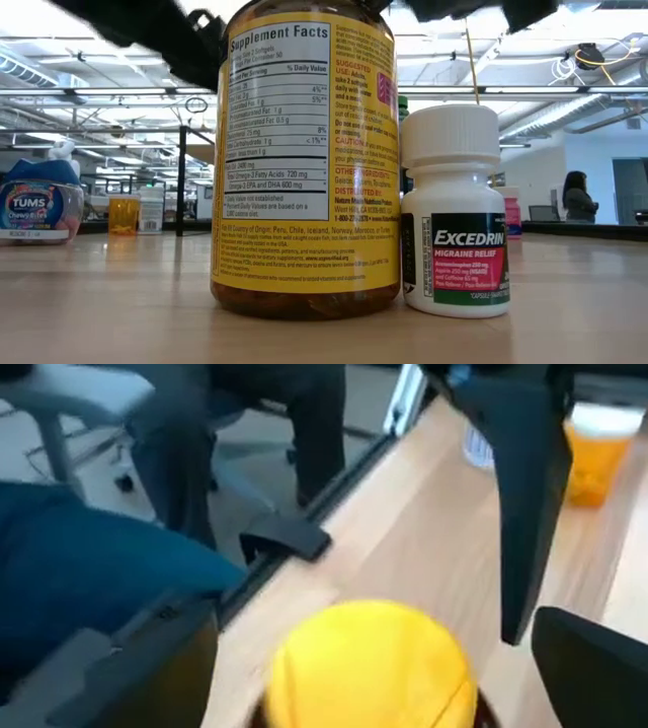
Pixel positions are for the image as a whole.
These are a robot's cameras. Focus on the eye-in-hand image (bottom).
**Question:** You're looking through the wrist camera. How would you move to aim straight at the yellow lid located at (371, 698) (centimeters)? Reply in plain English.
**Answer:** Adjust 0.1 cm to the left and 1.3 cm down.

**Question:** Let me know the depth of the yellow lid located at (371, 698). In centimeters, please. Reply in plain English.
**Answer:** 10.6 cm from the camera.

